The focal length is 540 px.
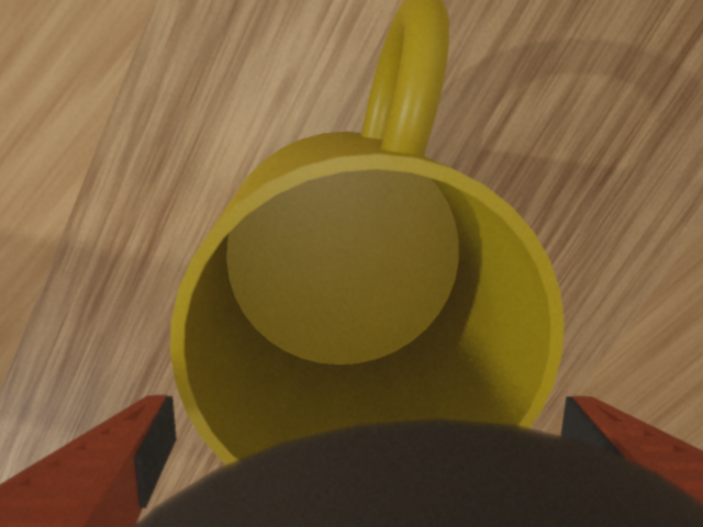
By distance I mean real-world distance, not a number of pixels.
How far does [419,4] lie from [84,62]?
4.43 inches

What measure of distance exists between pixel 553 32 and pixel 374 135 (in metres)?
0.07

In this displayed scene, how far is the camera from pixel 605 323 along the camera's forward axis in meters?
0.21

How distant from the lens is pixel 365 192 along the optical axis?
0.605 feet

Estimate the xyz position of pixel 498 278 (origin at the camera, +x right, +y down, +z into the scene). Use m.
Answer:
(0.041, 0.004, 0.155)

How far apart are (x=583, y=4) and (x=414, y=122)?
0.10 m

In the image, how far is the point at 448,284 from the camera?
0.647 ft

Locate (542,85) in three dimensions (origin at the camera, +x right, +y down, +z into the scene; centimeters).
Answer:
(6.3, -5.9, 18.3)

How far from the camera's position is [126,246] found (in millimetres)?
186

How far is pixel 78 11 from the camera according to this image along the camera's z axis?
0.16 m

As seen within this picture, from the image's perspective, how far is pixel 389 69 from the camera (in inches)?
5.97

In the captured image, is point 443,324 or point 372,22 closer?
point 372,22

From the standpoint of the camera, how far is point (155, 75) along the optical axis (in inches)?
6.72

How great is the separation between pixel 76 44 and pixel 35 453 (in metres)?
0.16

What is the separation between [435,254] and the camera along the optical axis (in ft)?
0.63
